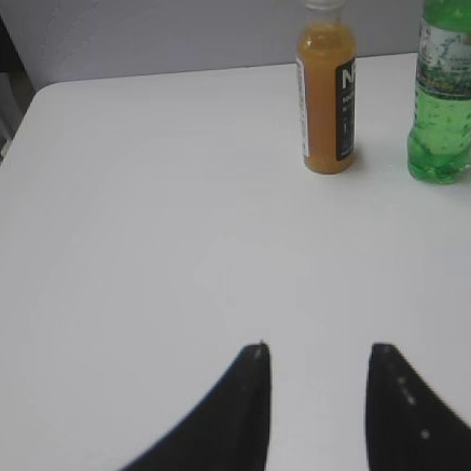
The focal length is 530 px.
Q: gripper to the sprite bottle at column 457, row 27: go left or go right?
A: right
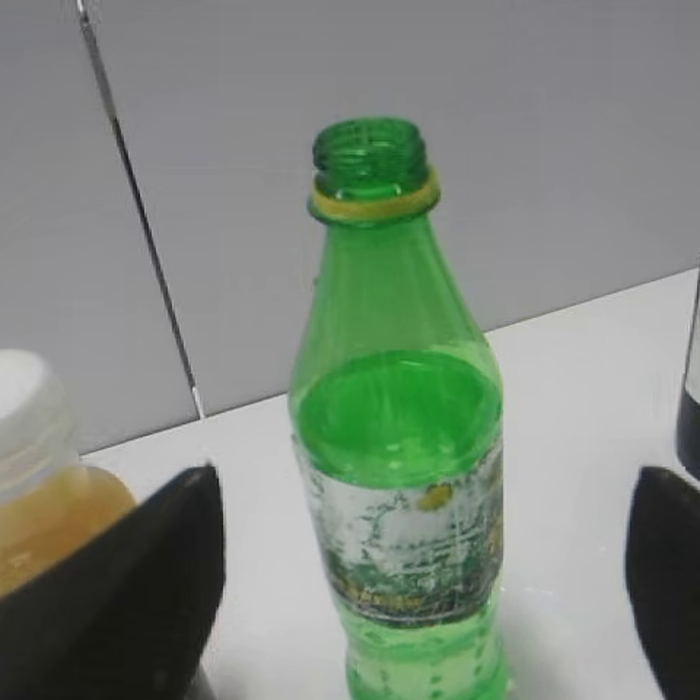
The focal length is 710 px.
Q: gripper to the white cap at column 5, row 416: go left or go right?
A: left
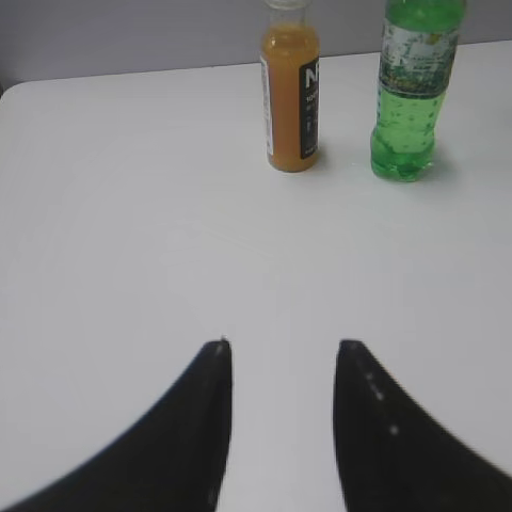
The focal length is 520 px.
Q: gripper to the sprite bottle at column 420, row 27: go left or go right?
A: right
